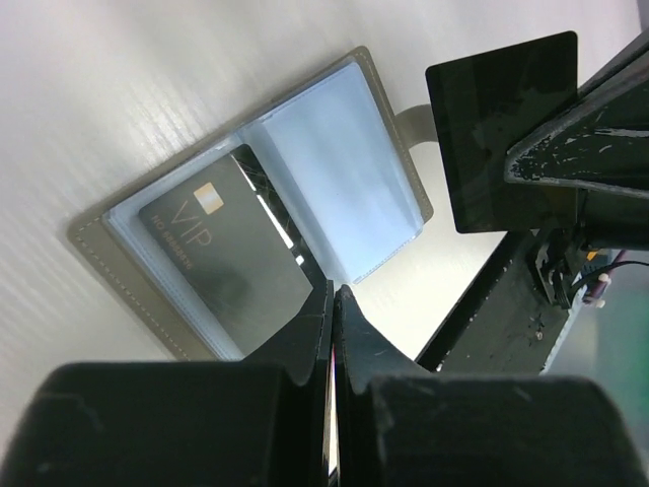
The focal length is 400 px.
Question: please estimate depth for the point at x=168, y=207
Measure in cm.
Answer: Somewhere near 15.4 centimetres.

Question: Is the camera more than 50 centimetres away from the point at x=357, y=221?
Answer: No

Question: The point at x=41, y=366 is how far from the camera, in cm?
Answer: The point at x=41, y=366 sits about 14.0 centimetres away.

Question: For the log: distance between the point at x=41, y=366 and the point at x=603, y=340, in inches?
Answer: Roughly 21.2 inches in a straight line.

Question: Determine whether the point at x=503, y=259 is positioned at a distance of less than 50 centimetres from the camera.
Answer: Yes

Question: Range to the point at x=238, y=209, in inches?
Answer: I'd say 6.7 inches.

